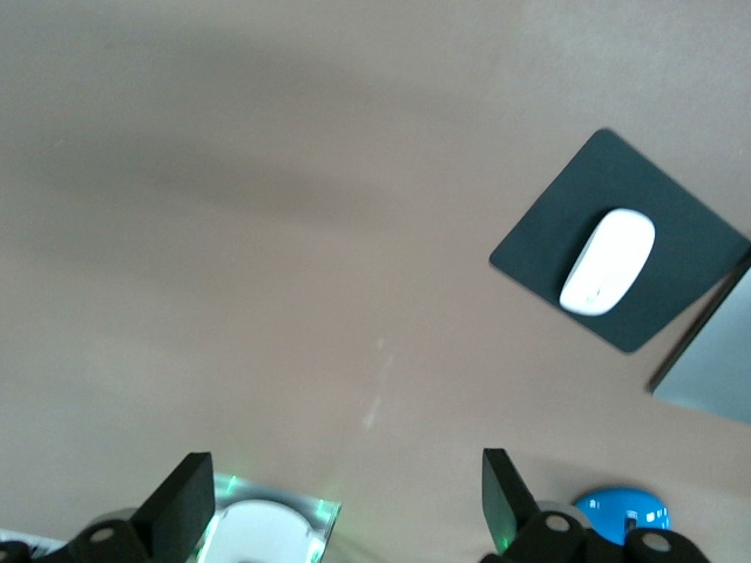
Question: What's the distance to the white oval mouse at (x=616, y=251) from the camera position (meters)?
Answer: 0.421

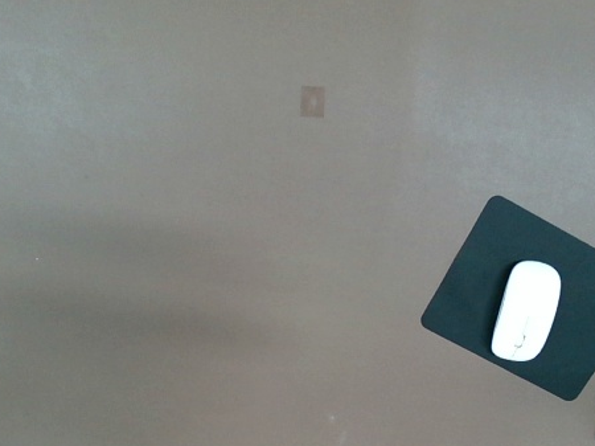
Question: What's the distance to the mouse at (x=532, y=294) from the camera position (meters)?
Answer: 0.537

